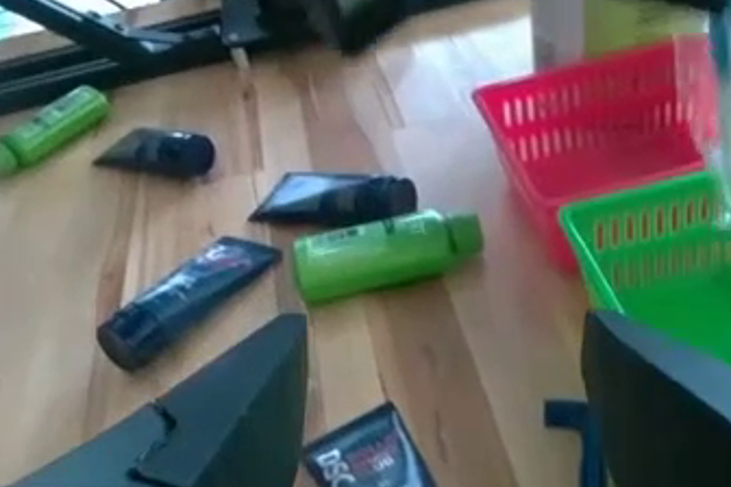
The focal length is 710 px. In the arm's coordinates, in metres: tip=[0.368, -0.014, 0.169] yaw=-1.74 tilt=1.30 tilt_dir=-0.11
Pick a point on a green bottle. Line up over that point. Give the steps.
Green bottle: pixel (403, 248)
Where the gripper would land: below the picture
Error right in the picture: about -0.033 m
Error up in the picture: about 0.199 m
Picture right, in the arm's axes = (cos(yaw), sin(yaw)) = (cos(-1.74), sin(-1.74)) = (-0.168, -0.986)
Picture up, in the arm's axes = (-sin(yaw), cos(yaw)) = (0.986, -0.168)
Move = error right * picture right + error up * picture up = -0.033 * (-0.168, -0.986) + 0.199 * (0.986, -0.168) = (0.202, -0.001) m
Goal = tip + move = (0.368, -0.014) + (0.202, -0.001) = (0.570, -0.015) m
Length of the move = sqrt(0.202^2 + (-0.001)^2) = 0.202 m
Already lined up (within 0.02 m)? 0.202 >= 0.02, so no
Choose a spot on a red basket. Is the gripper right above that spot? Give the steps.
Red basket: pixel (590, 118)
Where the gripper would land: below the picture
Error right in the picture: about 0.079 m
Error up in the picture: about 0.288 m
Picture right, in the arm's axes = (cos(yaw), sin(yaw)) = (cos(-1.74), sin(-1.74)) = (-0.168, -0.986)
Picture up, in the arm's axes = (-sin(yaw), cos(yaw)) = (0.986, -0.168)
Move = error right * picture right + error up * picture up = 0.079 * (-0.168, -0.986) + 0.288 * (0.986, -0.168) = (0.271, -0.126) m
Goal = tip + move = (0.368, -0.014) + (0.271, -0.126) = (0.639, -0.140) m
Length of the move = sqrt(0.271^2 + (-0.126)^2) = 0.299 m
Lined up (within 0.02 m)? 0.299 >= 0.02, so no
